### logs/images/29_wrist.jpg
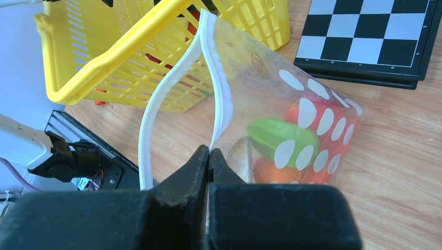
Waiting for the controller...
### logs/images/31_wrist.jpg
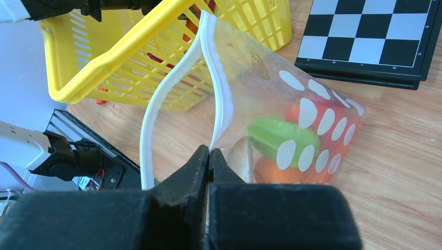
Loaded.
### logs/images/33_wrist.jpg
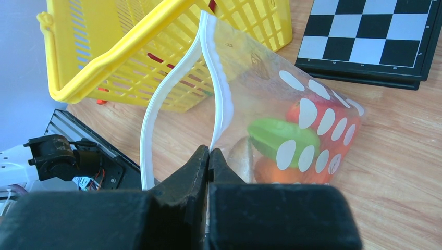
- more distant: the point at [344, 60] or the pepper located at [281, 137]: point at [344, 60]
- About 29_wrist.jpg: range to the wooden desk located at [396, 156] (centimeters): 29
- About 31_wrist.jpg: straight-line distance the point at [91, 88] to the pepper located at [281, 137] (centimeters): 22
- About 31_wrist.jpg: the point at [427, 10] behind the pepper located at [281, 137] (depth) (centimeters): 9
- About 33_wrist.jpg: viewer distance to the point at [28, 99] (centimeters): 66
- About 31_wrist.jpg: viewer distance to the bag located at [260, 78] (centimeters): 18
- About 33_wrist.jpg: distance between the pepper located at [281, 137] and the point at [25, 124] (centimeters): 81
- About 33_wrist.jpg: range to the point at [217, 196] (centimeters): 3
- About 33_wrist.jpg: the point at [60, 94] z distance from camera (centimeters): 26
